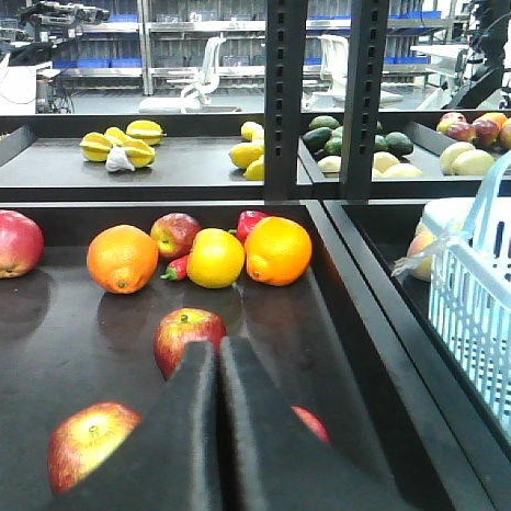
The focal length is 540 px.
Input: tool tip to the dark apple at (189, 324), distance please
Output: 40.0 centimeters.
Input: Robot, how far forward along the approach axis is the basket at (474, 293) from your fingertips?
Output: 33.9 centimeters.
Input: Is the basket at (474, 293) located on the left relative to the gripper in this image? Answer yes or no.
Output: No.
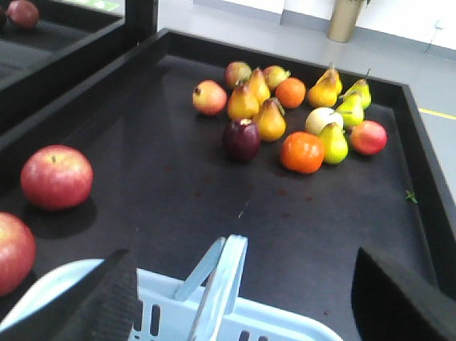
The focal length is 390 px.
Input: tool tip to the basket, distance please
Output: 10.1 centimeters.
